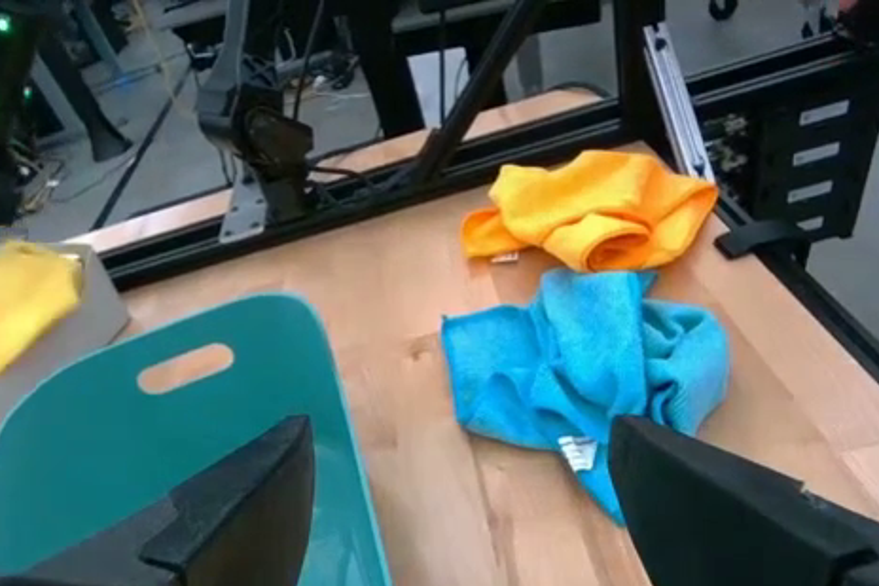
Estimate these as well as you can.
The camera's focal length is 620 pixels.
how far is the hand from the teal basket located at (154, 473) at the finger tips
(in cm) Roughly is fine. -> 35cm
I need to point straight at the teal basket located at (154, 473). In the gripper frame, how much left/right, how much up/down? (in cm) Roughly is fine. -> 18cm to the left, 16cm down
